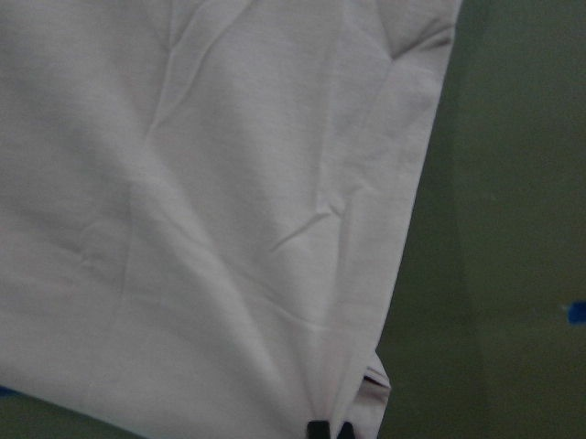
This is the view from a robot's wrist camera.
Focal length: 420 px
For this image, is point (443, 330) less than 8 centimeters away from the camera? nope
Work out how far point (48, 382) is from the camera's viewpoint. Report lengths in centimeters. 19.1 centimeters
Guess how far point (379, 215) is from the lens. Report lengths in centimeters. 17.4 centimeters
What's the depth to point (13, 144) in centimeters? 17.9 centimeters
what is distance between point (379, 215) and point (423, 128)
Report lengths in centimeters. 3.9 centimeters
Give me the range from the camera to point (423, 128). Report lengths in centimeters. 17.2 centimeters
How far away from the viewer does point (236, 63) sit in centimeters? 17.2 centimeters
